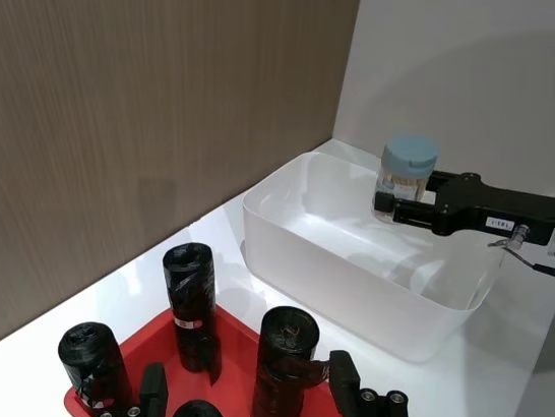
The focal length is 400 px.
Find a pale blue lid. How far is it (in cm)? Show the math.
Location: (409, 157)
Edges: (384, 148), (435, 162)
Size in pixels = sqrt((435 - 384)^2 + (162 - 148)^2) = 53 px
Actual size ≈ 4.9 cm
Depth = focal length * actual size / size in pixels = 400 * 4.9 / 53 = 37.0 cm
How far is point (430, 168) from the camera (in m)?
0.386
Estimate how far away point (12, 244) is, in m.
0.450
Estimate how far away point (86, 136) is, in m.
0.453
